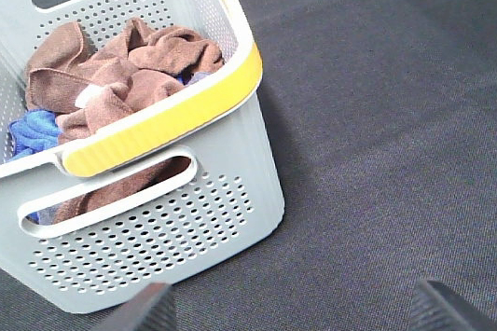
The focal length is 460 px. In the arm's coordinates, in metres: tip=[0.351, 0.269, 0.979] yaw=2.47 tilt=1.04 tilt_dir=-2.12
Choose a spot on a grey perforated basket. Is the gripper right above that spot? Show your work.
Grey perforated basket: pixel (153, 224)
Going straight down, the gripper lands: below the picture
Error right in the picture ≈ -0.136 m
Error up in the picture ≈ 0.151 m
Picture right, in the arm's axes = (cos(yaw), sin(yaw)) = (cos(2.47), sin(2.47)) = (-0.783, 0.622)
Picture up, in the arm's axes = (-sin(yaw), cos(yaw)) = (-0.622, -0.783)
Move = error right · picture right + error up · picture up = -0.136 · (-0.783, 0.622) + 0.151 · (-0.622, -0.783) = (0.013, -0.203) m
Target = tip + move = (0.351, 0.269) + (0.013, -0.203) = (0.364, 0.066) m
Length of the move = √(0.013² + (-0.203)²) = 0.203 m
Lined up (within 0.02 m)? 0.203 ≥ 0.02, so no
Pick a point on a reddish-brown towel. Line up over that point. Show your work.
Reddish-brown towel: pixel (117, 79)
Going straight down, the gripper lands: below the picture
Error right in the picture ≈ -0.217 m
Error up in the picture ≈ 0.346 m
Picture right, in the arm's axes = (cos(yaw), sin(yaw)) = (cos(2.47), sin(2.47)) = (-0.783, 0.622)
Picture up, in the arm's axes = (-sin(yaw), cos(yaw)) = (-0.622, -0.783)
Move = error right · picture right + error up · picture up = -0.217 · (-0.783, 0.622) + 0.346 · (-0.622, -0.783) = (-0.045, -0.406) m
Target = tip + move = (0.351, 0.269) + (-0.045, -0.406) = (0.306, -0.137) m
Length of the move = √((-0.045)² + (-0.406)²) = 0.408 m
Already lined up (within 0.02 m)? 0.408 ≥ 0.02, so no
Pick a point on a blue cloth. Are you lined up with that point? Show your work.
Blue cloth: pixel (32, 135)
Going straight down, the gripper lands: below the picture
Error right in the picture ≈ -0.297 m
Error up in the picture ≈ 0.285 m
Picture right, in the arm's axes = (cos(yaw), sin(yaw)) = (cos(2.47), sin(2.47)) = (-0.783, 0.622)
Picture up, in the arm's axes = (-sin(yaw), cos(yaw)) = (-0.622, -0.783)
Move = error right · picture right + error up · picture up = -0.297 · (-0.783, 0.622) + 0.285 · (-0.622, -0.783) = (0.055, -0.408) m
Target = tip + move = (0.351, 0.269) + (0.055, -0.408) = (0.406, -0.139) m
Length of the move = √(0.055² + (-0.408)²) = 0.412 m
Lined up (within 0.02 m)? 0.412 ≥ 0.02, so no
